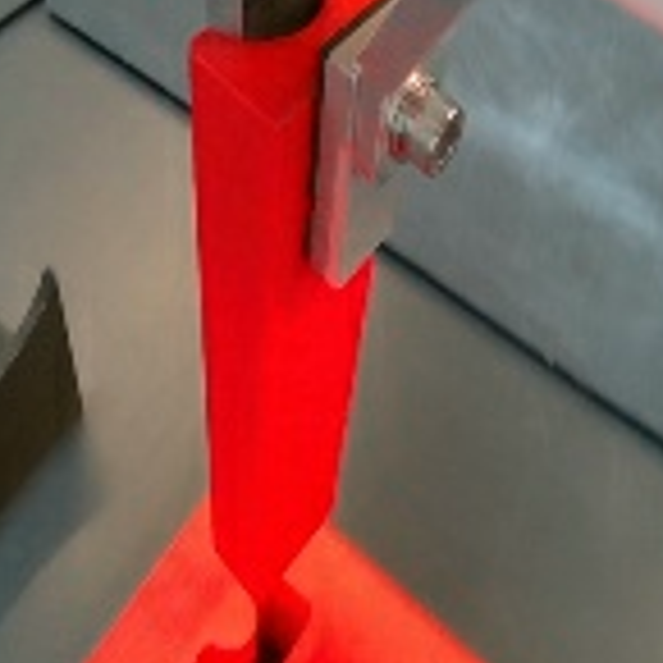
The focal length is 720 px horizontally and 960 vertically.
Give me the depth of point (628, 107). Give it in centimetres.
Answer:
39.0
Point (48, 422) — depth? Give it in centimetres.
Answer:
33.4
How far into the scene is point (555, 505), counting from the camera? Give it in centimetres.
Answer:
36.3
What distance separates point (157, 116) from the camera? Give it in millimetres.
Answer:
470
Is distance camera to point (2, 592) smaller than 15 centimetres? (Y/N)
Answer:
N
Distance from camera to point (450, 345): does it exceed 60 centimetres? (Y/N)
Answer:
N
